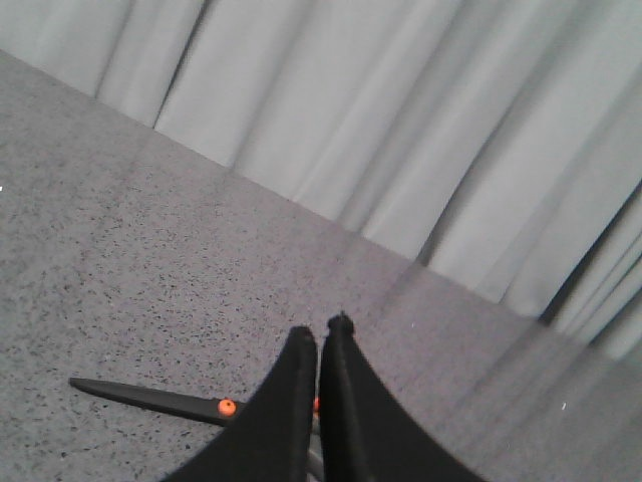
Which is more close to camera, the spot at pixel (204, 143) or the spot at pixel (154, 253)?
the spot at pixel (154, 253)
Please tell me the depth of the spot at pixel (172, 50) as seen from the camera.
56.0 centimetres
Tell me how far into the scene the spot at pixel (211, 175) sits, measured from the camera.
57.6 centimetres
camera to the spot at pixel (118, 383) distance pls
25.4 centimetres
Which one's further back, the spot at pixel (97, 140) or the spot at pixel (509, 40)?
the spot at pixel (509, 40)
